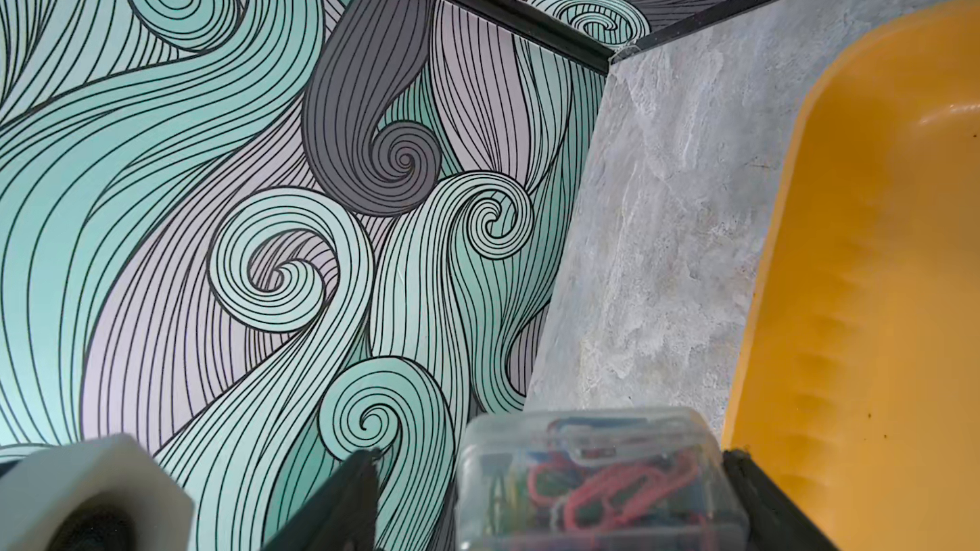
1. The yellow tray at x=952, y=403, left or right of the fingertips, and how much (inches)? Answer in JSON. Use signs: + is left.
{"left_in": -7.8}
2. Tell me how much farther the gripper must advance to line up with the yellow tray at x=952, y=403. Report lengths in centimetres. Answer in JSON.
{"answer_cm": 9.8}
